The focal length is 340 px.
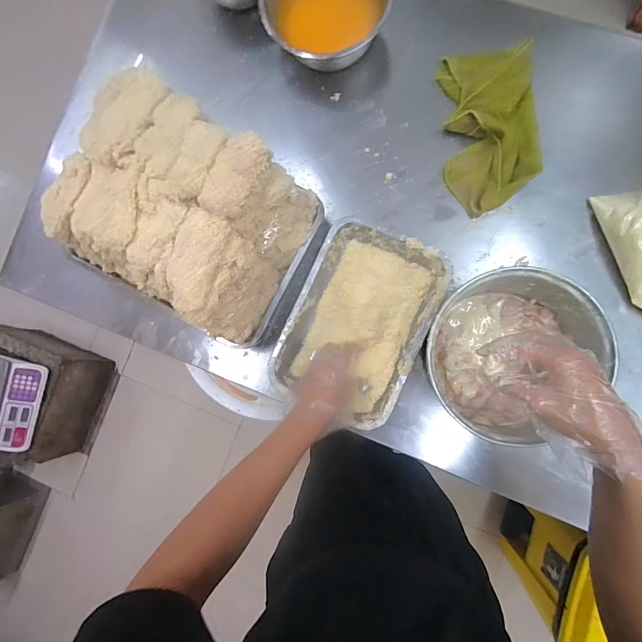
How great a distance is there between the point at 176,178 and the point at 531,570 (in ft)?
4.887

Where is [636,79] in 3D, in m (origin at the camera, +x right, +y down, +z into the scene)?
(0.588, -0.446, 0.617)

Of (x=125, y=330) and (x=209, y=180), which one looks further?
(x=125, y=330)

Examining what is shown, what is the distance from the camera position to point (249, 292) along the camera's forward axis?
1.704ft

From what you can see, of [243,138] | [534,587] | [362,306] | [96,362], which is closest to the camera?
[243,138]

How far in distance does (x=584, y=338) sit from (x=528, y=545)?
1084 millimetres

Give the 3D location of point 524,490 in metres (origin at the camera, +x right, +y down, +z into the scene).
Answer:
(0.342, 0.283, 0.511)

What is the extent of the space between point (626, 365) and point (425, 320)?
338 millimetres

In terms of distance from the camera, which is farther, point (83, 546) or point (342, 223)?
point (83, 546)

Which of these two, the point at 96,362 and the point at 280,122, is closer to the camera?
the point at 280,122

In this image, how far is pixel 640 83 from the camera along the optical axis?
0.611m

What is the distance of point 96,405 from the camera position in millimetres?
1615

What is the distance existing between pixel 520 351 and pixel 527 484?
1.119 feet

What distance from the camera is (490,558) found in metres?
1.148

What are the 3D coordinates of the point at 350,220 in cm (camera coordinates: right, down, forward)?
(5.2, -16.2, 56.4)

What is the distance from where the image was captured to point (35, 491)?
161.4cm

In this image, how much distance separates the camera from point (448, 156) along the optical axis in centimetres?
58.2

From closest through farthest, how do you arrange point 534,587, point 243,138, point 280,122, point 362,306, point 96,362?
point 243,138 < point 362,306 < point 280,122 < point 534,587 < point 96,362

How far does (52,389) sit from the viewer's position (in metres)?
1.372

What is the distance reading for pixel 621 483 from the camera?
253 mm

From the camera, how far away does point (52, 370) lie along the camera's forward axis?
134.7cm

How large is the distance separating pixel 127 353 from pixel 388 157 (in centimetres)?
149.7

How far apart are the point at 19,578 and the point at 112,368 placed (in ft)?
3.530
